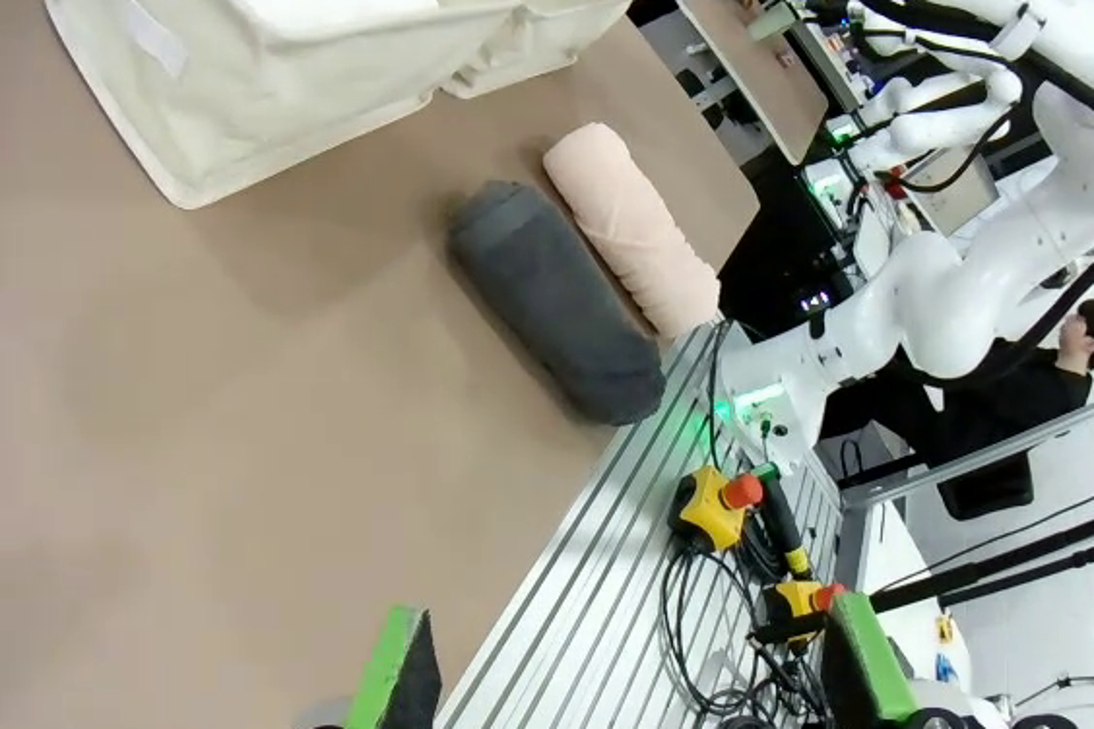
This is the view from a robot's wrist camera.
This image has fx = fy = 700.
how far away is the dark grey towel from the camera in this shot
I need it in centimetres. Number only.
Answer:
47.7
How long is the dark grey towel in actual size (centimetres)? Number only.
Answer:
20.6
What gripper opening do I need for the dark grey towel (centimetres)? Number only.
Answer:
7.6
